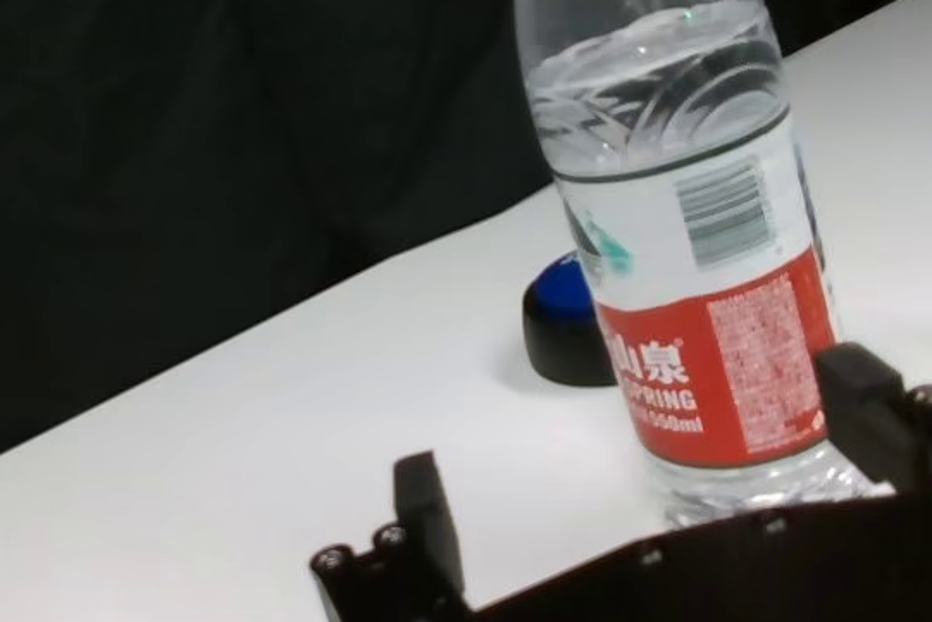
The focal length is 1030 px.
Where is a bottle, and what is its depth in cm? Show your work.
Pixel: (650, 55)
Endpoints: (557, 179), (791, 130)
Size in the image = √((791 - 557)² + (179 - 130)²) = 239 px
Physical size ≈ 5.9 cm
Distance from the camera = focal length × physical size / size in the image = 1030 × 5.9 / 239 = 25.4 cm
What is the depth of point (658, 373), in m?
0.29
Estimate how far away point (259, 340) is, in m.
0.61
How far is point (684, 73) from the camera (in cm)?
24.9
